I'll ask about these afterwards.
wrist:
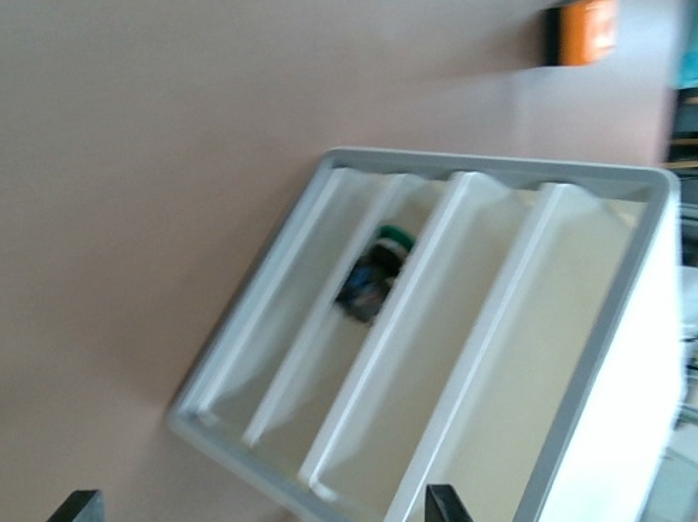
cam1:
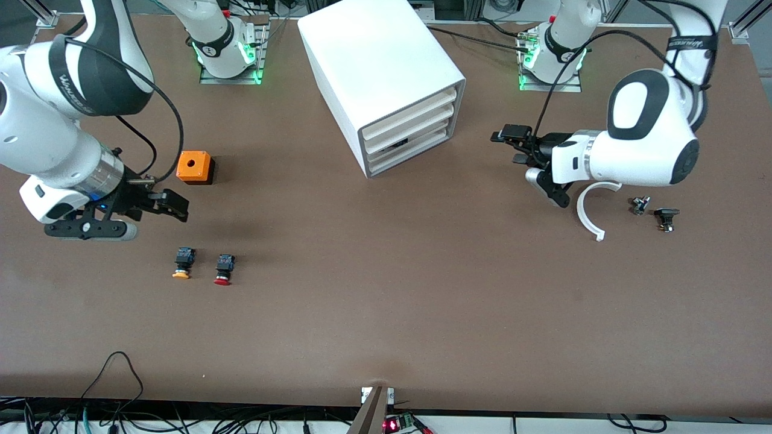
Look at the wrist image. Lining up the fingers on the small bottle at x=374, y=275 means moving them 7 cm to the right and 5 cm up.
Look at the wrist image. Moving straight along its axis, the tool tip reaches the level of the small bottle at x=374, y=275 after 29 cm.
